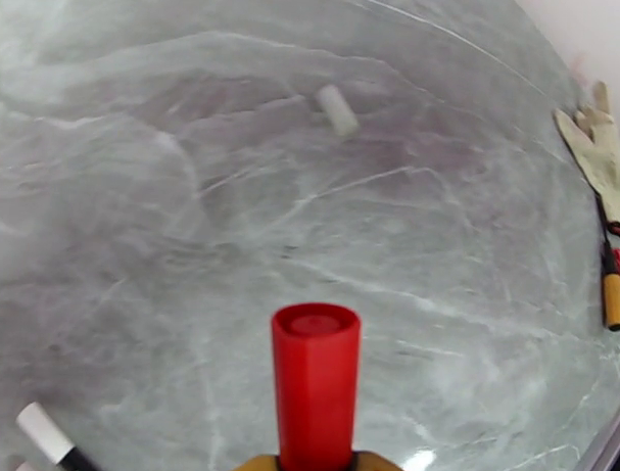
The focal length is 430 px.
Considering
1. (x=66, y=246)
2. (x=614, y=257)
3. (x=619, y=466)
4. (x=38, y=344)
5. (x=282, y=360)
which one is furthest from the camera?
(x=614, y=257)

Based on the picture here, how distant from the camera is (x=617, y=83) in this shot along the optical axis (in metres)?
0.461

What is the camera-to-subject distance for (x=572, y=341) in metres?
0.312

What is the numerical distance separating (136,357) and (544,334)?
0.980 feet

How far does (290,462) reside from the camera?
76 mm

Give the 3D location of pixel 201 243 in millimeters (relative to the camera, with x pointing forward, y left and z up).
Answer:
(239, 61, -4)

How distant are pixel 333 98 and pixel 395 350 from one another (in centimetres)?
17.6

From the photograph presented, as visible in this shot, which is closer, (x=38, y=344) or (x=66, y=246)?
(x=38, y=344)

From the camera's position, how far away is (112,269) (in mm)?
217

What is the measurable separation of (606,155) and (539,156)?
0.108 metres

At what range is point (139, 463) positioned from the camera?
0.612ft

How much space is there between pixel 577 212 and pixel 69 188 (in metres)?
0.438

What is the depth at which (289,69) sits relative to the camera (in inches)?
11.94

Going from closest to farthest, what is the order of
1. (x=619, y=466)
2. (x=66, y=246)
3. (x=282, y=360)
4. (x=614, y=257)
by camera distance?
1. (x=282, y=360)
2. (x=66, y=246)
3. (x=619, y=466)
4. (x=614, y=257)

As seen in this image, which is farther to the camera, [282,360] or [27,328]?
[27,328]

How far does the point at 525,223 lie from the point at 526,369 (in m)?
0.125

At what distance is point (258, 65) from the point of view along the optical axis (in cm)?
29.5

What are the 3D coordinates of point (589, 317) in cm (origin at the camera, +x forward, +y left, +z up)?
(33.0, -26.1, -7.2)

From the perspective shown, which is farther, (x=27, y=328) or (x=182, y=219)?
(x=182, y=219)

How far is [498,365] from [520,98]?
284 mm

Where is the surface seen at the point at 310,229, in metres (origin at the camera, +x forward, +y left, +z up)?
(0.264, 0.000, 0.004)

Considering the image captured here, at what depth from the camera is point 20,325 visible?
188mm

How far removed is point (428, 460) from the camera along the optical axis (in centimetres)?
23.7
